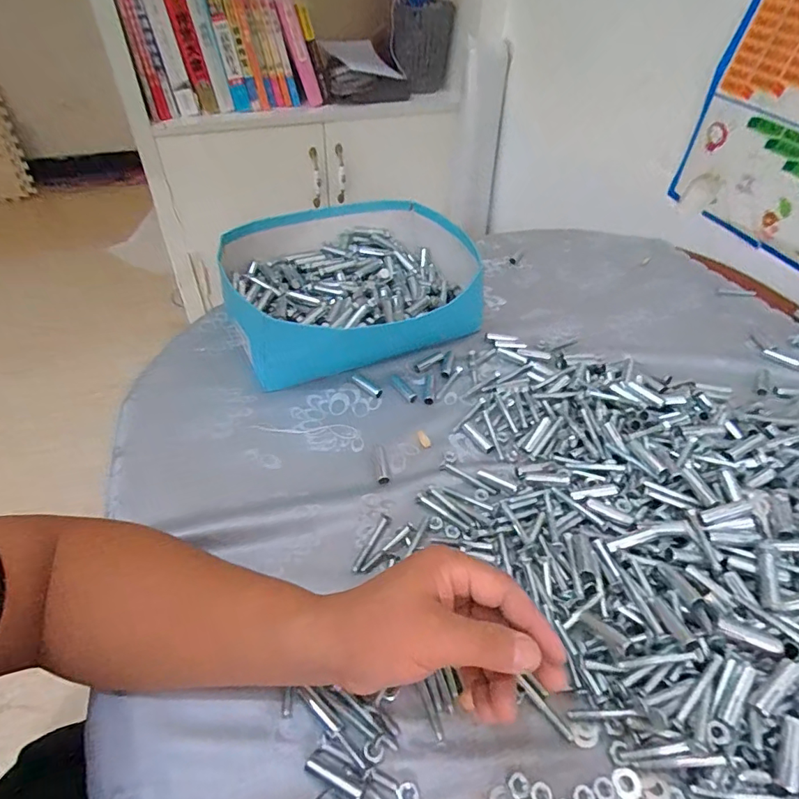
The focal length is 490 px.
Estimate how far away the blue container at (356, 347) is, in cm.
60.9
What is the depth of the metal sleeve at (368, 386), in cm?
53.8
